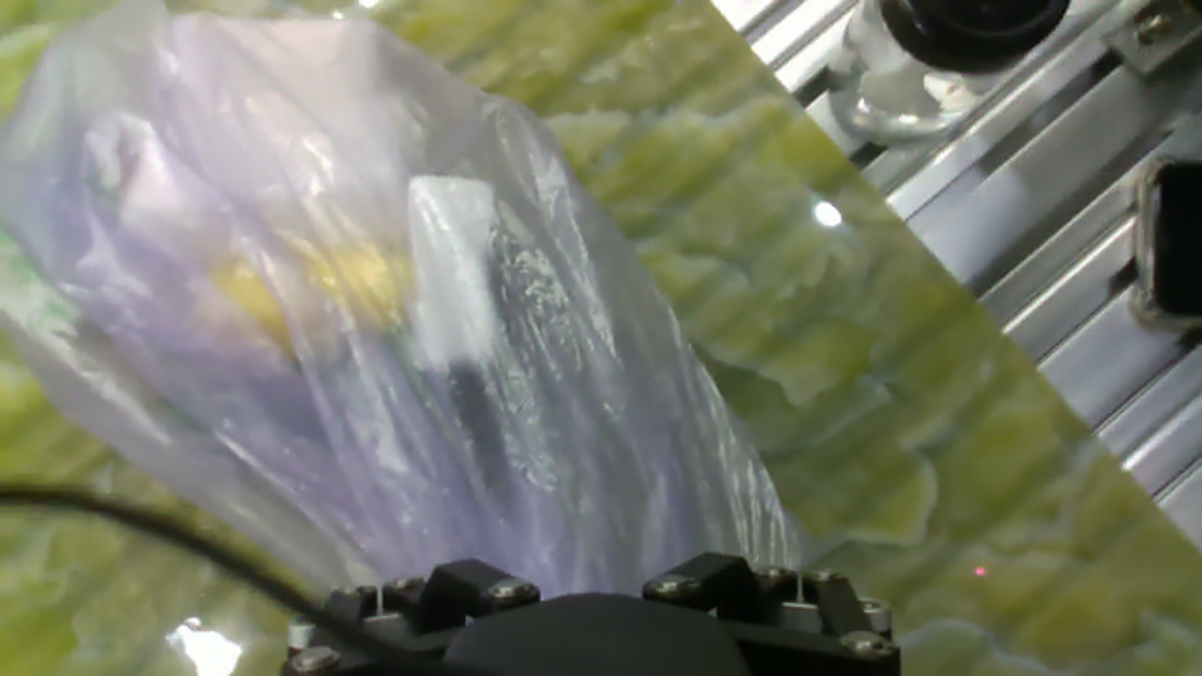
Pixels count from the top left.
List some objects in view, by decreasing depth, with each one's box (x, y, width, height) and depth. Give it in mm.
clear glass jar: [830, 0, 239, 145]; 345 mm
yellow object: [214, 246, 201, 103]; 289 mm

